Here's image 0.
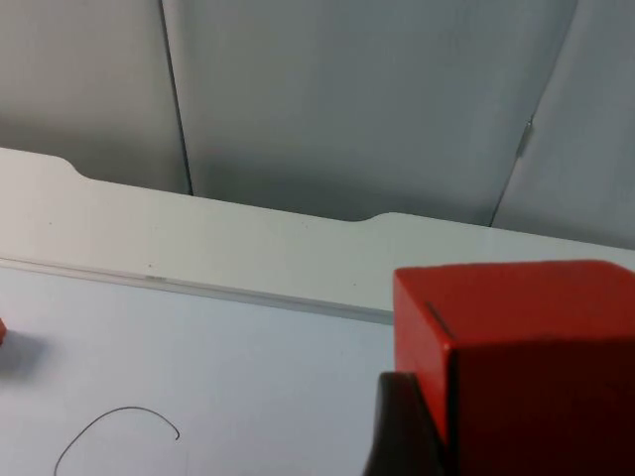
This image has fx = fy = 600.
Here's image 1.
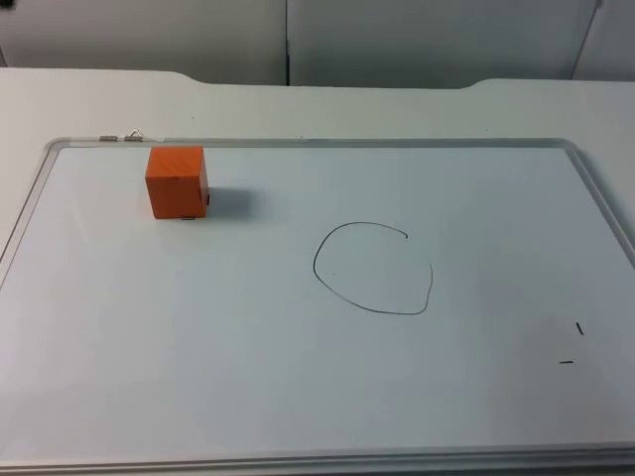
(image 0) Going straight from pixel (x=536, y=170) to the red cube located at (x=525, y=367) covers 65.6 cm.
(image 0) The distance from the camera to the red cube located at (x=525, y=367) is 9.5 cm.
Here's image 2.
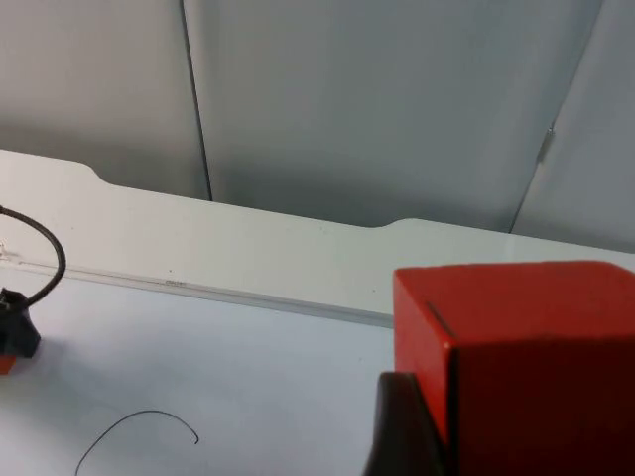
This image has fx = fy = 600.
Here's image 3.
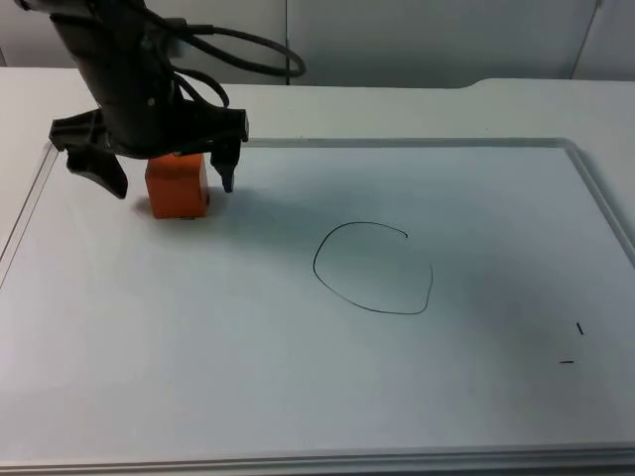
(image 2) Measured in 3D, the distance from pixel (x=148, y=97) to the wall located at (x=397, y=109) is 30.0 cm.
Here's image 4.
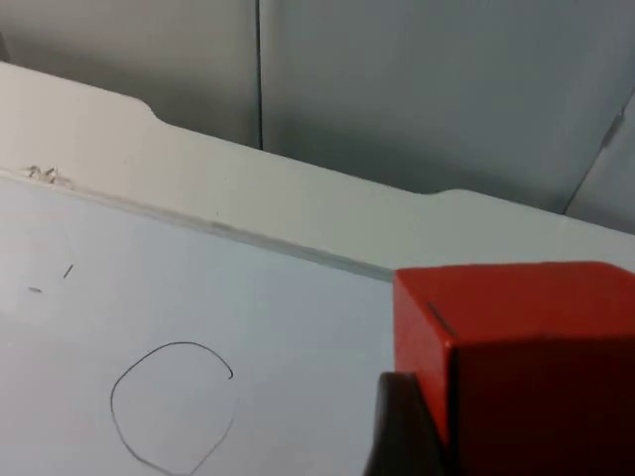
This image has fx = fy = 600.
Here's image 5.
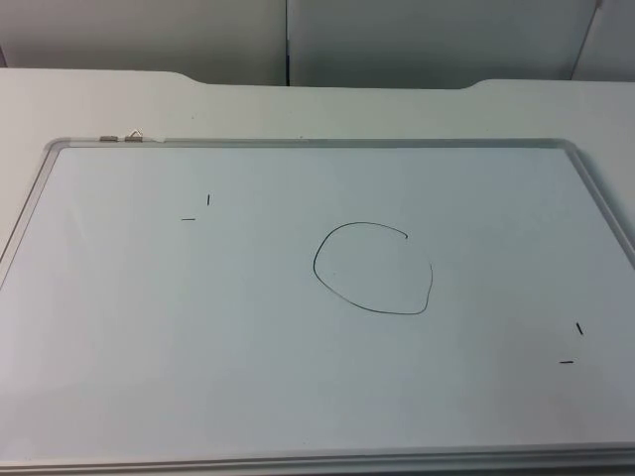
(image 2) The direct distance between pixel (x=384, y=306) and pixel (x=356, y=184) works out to 18.4 cm.
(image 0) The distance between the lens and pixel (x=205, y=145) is 75.9 cm.
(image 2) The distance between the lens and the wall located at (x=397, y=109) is 67.0 cm.
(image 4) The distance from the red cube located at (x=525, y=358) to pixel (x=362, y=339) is 48.4 cm.
